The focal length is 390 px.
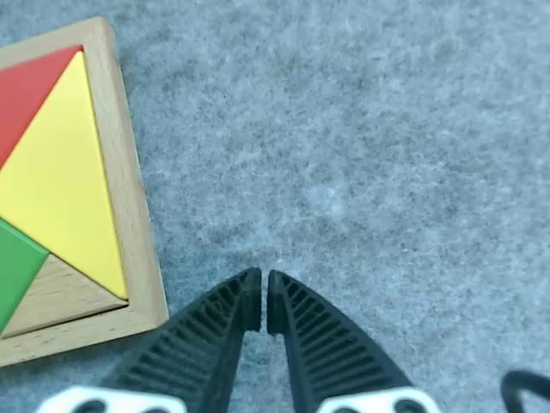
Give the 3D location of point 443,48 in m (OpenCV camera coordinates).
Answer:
(0.058, -0.058, 0.144)

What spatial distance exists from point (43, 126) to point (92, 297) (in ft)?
0.217

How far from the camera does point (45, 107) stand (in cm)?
14.6

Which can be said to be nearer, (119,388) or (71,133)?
(119,388)

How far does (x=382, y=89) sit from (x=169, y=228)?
0.095 meters

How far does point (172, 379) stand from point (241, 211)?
0.071m

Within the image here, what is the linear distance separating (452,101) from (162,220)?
0.115 meters

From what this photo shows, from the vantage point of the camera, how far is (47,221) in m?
0.139

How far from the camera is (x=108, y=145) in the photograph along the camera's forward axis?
0.467 feet

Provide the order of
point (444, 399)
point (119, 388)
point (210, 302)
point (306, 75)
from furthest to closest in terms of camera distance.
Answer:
point (306, 75)
point (444, 399)
point (210, 302)
point (119, 388)

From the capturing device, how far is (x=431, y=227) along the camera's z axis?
135mm

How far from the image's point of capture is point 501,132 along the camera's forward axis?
5.40 inches

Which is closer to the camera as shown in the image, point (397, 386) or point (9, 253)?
point (397, 386)

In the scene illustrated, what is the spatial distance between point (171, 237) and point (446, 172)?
0.336 feet

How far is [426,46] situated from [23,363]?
7.49 inches

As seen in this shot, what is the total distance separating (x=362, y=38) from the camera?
5.81 inches

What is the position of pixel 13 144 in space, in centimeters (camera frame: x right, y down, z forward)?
(-10.2, -2.3, 14.5)

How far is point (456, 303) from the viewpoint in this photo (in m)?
0.131

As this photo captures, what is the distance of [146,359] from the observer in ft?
0.287

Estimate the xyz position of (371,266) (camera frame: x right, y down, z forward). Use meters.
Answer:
(0.030, 0.021, 0.136)

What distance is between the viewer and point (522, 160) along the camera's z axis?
0.443 feet

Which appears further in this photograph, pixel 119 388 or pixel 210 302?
pixel 210 302

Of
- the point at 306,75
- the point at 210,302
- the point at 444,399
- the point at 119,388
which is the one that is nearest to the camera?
the point at 119,388
